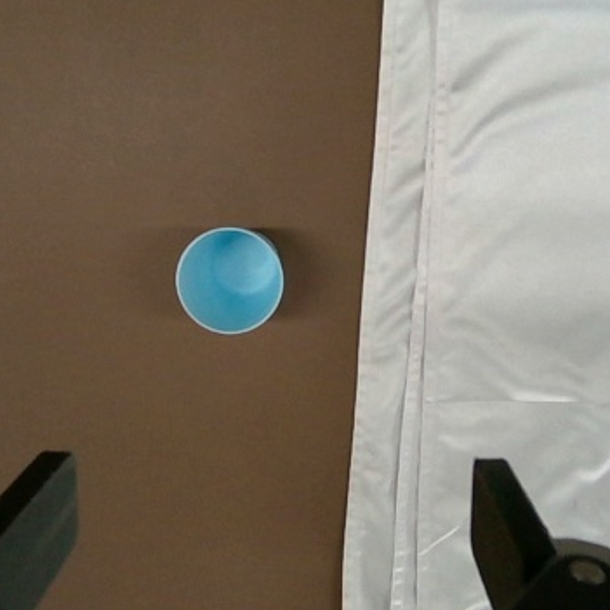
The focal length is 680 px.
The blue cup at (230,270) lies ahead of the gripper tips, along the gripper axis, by 39 cm.
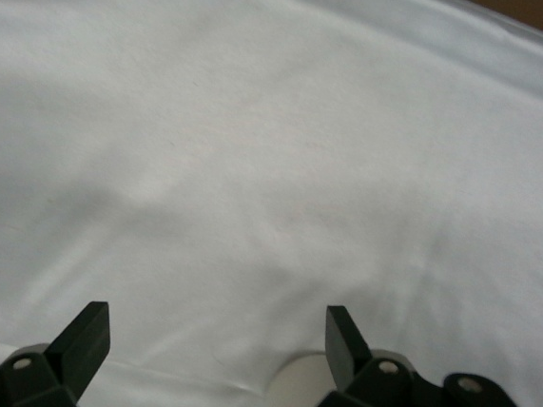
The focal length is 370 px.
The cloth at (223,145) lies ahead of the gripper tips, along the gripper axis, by 12 cm.
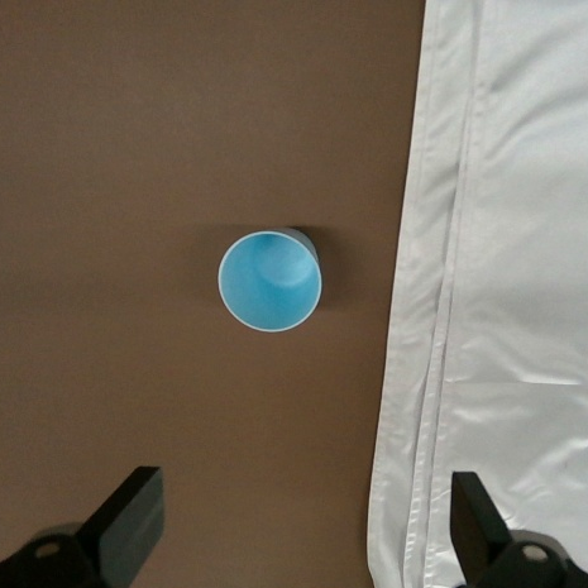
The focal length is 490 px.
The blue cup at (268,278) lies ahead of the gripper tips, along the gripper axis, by 28 cm.
